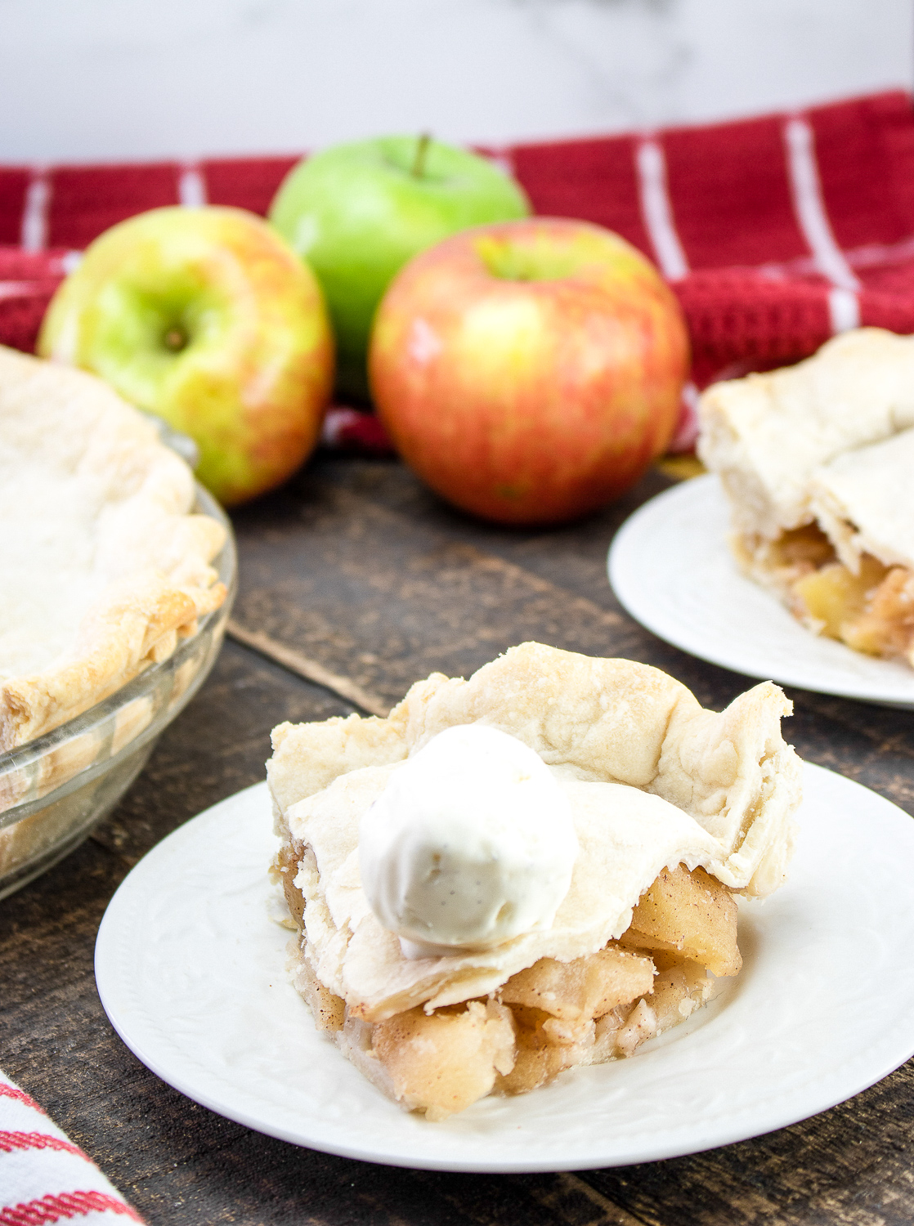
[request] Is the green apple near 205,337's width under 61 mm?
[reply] no
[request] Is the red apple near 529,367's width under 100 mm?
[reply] yes
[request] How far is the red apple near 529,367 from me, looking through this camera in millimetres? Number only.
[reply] 497
